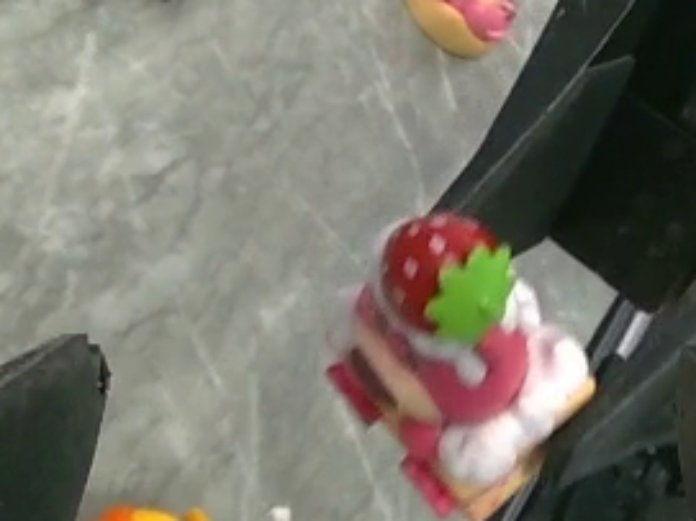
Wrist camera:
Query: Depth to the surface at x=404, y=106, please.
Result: 51.0 centimetres
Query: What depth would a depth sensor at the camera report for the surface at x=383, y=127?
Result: 49.7 centimetres
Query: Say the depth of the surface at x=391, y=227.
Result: 47.5 centimetres
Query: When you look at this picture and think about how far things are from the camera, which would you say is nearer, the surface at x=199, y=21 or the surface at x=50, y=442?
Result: The surface at x=50, y=442
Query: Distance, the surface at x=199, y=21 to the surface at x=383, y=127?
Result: 10.3 centimetres
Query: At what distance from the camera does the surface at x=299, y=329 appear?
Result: 42.3 centimetres
